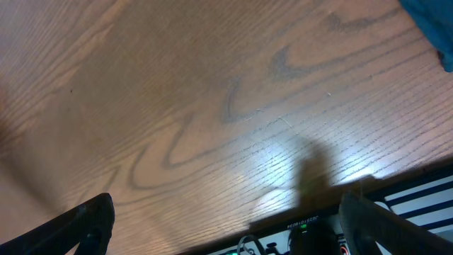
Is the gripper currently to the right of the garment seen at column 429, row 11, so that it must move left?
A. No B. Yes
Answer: A.
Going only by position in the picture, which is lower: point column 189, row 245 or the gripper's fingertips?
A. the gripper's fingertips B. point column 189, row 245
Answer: B.
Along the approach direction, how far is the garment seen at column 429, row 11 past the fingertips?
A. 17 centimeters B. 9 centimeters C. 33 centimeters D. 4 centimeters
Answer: A.
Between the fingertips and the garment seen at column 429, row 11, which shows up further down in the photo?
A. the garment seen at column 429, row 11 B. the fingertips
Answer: B.
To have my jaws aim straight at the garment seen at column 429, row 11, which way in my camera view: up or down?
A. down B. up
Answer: B.
